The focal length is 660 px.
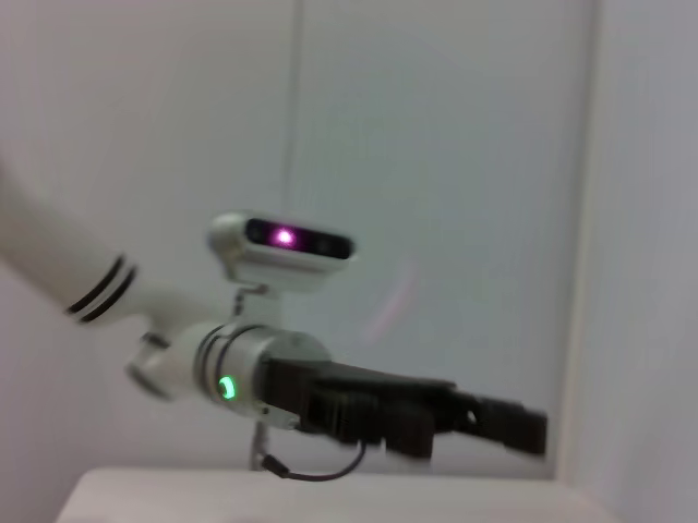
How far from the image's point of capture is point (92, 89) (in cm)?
66.7

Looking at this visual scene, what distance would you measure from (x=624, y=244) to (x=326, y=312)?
33.9 cm

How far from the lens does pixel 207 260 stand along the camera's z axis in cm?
70.3

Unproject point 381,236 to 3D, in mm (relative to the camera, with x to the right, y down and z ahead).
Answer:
(28, -30, 752)

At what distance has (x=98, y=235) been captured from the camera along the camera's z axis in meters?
0.675

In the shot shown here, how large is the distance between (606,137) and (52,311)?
2.102ft

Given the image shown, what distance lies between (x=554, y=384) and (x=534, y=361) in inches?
1.56

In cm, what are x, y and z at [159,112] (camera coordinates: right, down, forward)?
(-20.2, -15.5, 68.3)

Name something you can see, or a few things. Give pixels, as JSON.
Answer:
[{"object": "purple light", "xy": [283, 238]}]

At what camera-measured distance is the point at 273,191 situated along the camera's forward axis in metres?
0.716

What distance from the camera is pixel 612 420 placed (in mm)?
729

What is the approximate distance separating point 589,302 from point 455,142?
0.813ft

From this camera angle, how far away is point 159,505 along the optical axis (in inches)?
23.57

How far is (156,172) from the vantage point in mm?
685

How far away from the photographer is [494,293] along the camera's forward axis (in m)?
0.795
